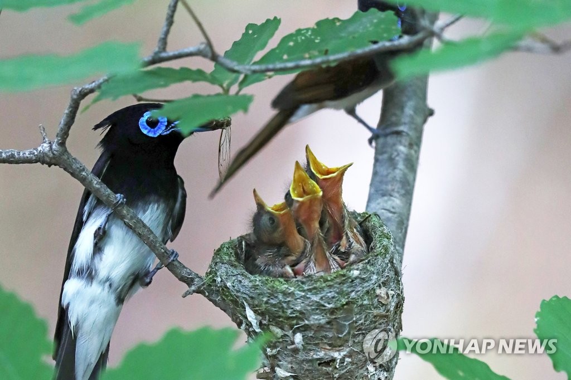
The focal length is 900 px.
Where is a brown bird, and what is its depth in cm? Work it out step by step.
Pixel: (319, 97)
Endpoints: (212, 193), (393, 54)
Span in the image = √((393 - 212)² + (193 - 54)²) = 228 px
Actual span ≈ 11.1 cm
Distance from the camera = focal length × actual span / span in the image = 900 × 11.1 / 228 = 43.8 cm
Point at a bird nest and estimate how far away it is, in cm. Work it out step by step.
Pixel: (315, 310)
Endpoints: (224, 310), (401, 308)
Span in the image = √((401 - 224)² + (310 - 308)²) = 177 px
Actual span ≈ 6.8 cm
Distance from the camera = focal length × actual span / span in the image = 900 × 6.8 / 177 = 34.6 cm
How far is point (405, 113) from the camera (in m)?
0.440
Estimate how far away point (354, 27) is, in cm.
25.8
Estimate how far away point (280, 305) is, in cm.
34.9
